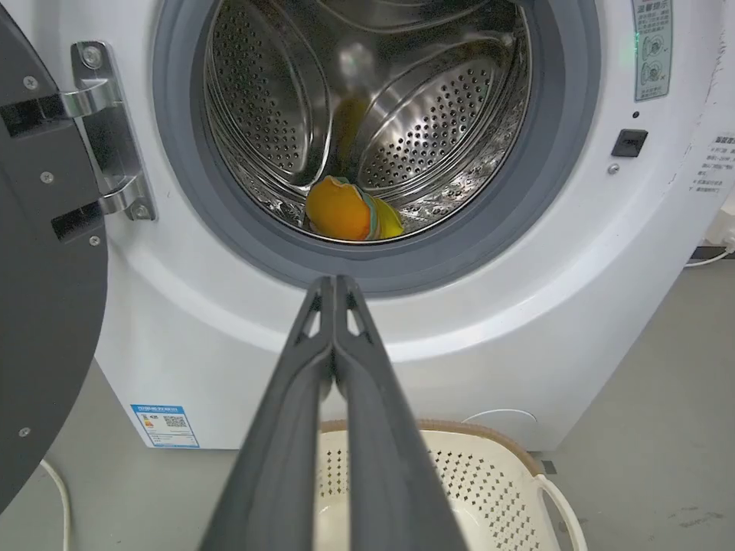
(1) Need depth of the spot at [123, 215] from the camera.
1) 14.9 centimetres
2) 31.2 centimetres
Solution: 2
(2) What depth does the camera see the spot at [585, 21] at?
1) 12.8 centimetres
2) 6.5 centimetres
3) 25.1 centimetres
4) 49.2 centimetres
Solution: 3
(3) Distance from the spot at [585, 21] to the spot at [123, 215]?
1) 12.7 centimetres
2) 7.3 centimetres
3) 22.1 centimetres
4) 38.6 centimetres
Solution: 4
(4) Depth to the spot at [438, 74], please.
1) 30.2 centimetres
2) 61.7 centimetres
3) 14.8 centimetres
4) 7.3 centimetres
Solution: 2
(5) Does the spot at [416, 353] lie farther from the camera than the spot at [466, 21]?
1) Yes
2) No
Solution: 2
